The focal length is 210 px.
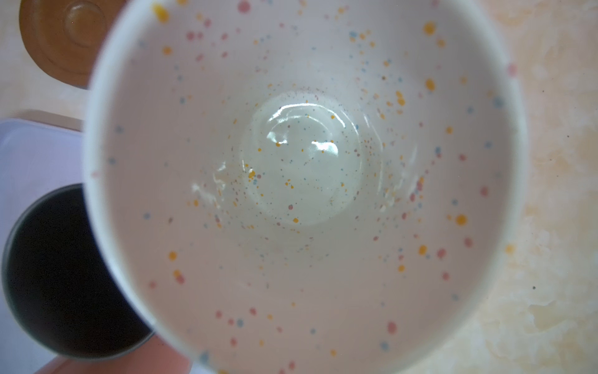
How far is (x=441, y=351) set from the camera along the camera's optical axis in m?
0.225

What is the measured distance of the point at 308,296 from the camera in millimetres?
83

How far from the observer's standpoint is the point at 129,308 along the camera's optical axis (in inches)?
5.36

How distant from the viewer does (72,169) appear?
0.205 metres

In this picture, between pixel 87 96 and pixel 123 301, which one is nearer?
pixel 123 301

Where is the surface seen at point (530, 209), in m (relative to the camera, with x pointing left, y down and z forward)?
(-0.243, 0.031, 0.222)

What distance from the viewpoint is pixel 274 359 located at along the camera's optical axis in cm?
5.6

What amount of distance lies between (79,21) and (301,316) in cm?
30.5

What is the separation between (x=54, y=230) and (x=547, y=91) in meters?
0.424

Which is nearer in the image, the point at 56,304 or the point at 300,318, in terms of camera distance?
the point at 300,318

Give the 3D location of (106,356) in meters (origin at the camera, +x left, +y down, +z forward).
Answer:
(0.103, 0.087, 0.110)

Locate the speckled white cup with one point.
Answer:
(301, 181)

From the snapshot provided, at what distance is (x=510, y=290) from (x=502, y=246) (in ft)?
0.871

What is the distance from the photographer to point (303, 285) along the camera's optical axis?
3.27 inches

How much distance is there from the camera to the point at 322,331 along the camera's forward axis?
0.065m

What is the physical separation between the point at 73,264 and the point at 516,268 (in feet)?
1.266

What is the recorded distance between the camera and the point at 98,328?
0.404 feet
